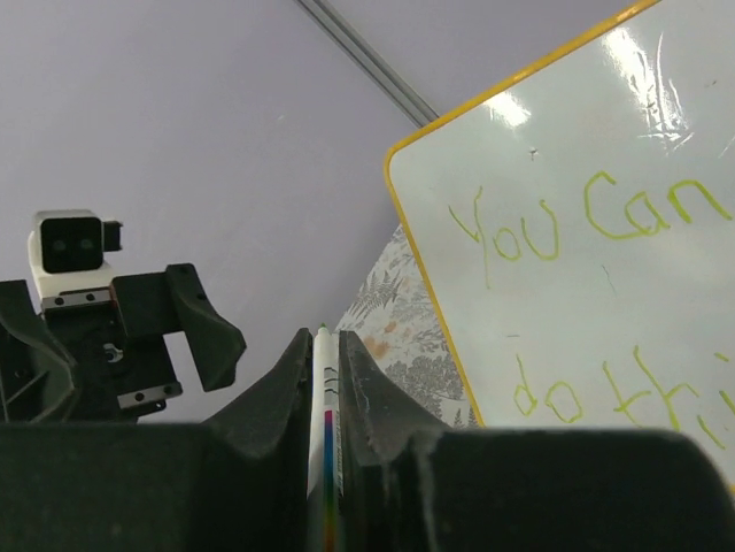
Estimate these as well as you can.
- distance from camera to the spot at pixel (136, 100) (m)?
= 0.724
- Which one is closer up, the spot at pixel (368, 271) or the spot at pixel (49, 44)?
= spot at pixel (49, 44)
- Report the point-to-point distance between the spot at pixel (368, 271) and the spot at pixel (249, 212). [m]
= 0.247
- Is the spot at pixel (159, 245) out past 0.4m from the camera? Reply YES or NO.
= YES
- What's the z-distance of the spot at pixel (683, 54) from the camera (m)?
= 0.247
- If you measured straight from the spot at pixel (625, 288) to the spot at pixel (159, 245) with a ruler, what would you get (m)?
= 0.649
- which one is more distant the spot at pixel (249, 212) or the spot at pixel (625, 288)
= spot at pixel (249, 212)
